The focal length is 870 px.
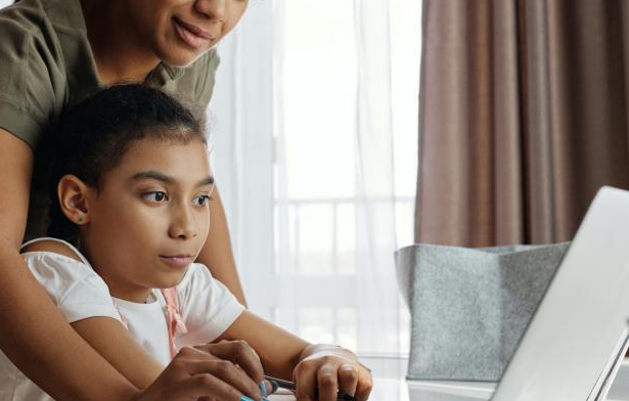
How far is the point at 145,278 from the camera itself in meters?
0.91

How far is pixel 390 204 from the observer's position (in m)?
2.30

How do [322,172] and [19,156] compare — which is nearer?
[19,156]

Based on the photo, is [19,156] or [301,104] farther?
[301,104]

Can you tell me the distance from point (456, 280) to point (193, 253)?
408mm

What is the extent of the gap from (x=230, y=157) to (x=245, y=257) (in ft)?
0.93

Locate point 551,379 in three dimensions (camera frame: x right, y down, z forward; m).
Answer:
(0.14, 0.10, 0.50)

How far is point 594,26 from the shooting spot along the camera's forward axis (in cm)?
219

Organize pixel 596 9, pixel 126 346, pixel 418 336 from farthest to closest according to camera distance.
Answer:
pixel 596 9 > pixel 418 336 > pixel 126 346

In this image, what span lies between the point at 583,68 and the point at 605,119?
0.47 feet

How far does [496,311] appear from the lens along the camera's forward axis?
1.17 m

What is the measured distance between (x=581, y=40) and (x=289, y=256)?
0.96m

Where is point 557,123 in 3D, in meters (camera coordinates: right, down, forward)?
(0.61, -0.19, 2.18)

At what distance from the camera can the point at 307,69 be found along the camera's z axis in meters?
2.42

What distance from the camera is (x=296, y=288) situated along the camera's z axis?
2403 mm

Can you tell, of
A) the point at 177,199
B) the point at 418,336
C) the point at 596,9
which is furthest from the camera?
the point at 596,9

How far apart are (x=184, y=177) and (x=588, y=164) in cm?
152

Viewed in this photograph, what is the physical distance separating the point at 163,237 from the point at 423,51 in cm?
151

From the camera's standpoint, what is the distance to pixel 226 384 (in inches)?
22.6

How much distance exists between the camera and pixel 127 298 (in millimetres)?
933

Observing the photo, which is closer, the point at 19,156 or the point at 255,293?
the point at 19,156

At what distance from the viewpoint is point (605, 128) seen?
2.18 m

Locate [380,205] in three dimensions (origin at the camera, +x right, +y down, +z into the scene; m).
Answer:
(0.18, 0.01, 2.31)
